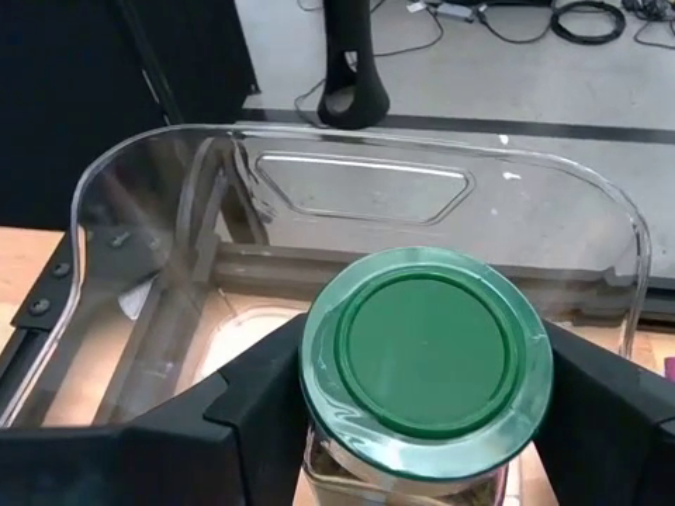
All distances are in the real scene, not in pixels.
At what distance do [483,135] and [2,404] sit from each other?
5.175 feet

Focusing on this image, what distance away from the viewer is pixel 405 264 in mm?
88

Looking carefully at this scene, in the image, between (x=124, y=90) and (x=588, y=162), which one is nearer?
(x=124, y=90)

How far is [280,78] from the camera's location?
1.85m

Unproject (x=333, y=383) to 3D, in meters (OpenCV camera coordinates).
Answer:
(0.000, 0.022, 0.077)

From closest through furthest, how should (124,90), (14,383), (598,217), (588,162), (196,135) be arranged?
(598,217), (196,135), (14,383), (124,90), (588,162)

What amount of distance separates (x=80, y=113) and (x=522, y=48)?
1.64m

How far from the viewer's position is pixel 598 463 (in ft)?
0.22

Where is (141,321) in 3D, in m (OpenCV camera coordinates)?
(-0.093, 0.032, 0.221)

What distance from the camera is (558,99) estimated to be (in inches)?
64.22

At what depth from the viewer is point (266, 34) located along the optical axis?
2052mm

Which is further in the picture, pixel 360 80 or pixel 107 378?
pixel 360 80

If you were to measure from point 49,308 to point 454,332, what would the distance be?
21.7cm

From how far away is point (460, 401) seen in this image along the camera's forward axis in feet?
0.24

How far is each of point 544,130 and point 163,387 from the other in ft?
5.33

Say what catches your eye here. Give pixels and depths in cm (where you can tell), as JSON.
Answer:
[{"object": "clear bin", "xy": [163, 183]}, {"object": "green-lidded jar", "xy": [423, 368], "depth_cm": 7.6}]

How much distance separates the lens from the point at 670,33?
180.1 cm

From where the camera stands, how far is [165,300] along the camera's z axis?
0.740 feet
